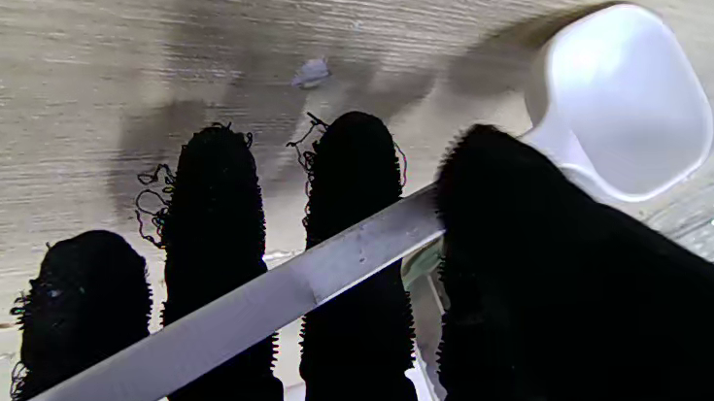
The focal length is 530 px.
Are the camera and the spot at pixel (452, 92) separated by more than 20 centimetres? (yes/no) no
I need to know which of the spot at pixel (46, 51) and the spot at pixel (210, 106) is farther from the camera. the spot at pixel (210, 106)
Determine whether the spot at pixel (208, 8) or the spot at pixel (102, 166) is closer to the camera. the spot at pixel (208, 8)
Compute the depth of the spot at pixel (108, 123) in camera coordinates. roughly 10.9 centimetres
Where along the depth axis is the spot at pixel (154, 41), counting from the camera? roughly 9.4 centimetres
